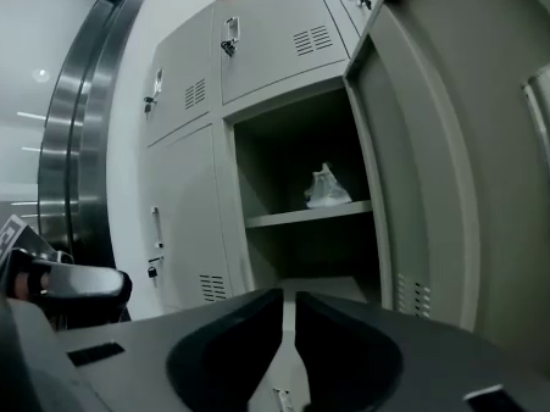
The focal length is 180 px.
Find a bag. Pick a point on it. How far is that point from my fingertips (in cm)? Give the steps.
Where the fingertips would meet: pixel (280, 288), depth ≈ 10.7 cm
Bag: pixel (328, 185), depth ≈ 36.3 cm
Forward = object depth - fingertip depth = 36.3 - 10.7 = 25.6 cm
Right of the fingertips ≈ 8.0 cm
Down from the fingertips ≈ -8.6 cm
Straight-line distance = sqrt(forward^2 + right^2 + down^2) = sqrt(25.6^2 + 8.0^2 + (-8.6)^2) = 28.2 cm
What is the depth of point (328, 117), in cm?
41.9
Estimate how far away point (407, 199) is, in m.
0.195
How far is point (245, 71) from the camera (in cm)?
32.5
